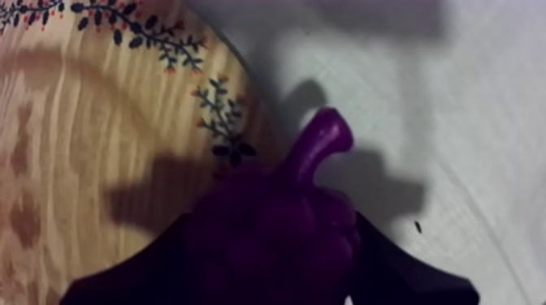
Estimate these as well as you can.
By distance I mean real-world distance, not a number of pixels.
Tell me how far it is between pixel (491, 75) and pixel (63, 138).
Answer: 22.4 cm
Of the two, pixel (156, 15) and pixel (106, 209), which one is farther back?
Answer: pixel (106, 209)
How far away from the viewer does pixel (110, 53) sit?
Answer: 12.2 cm
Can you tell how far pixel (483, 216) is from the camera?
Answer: 15.3 cm
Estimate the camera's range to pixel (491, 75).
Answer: 13.7 cm
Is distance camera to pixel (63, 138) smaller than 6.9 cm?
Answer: no
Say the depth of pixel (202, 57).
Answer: 12.2 cm
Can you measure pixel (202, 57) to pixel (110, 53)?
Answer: 4.5 cm
